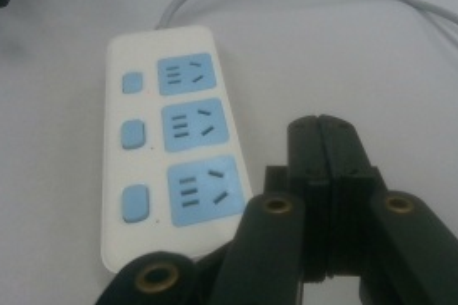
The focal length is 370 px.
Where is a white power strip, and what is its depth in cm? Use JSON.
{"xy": [176, 193], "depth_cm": 17.7}
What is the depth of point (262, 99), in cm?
26.0
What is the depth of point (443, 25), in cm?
32.6
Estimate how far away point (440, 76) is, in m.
0.28
